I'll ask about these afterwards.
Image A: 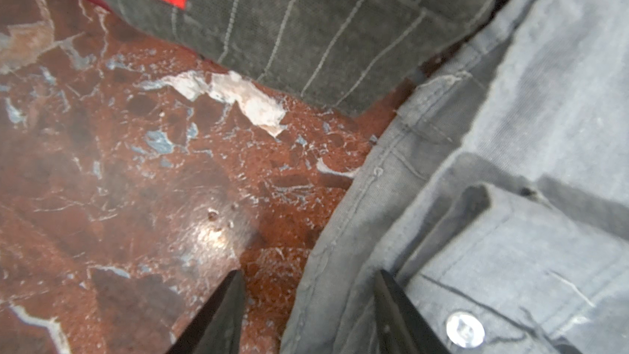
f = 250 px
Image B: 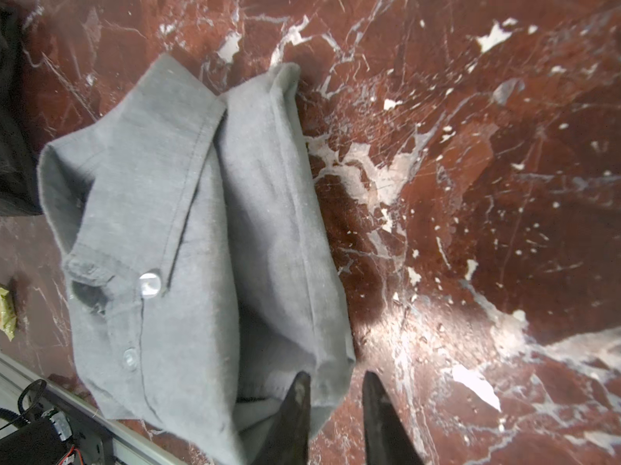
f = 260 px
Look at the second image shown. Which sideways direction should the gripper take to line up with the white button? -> Left
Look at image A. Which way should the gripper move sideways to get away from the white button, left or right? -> Left
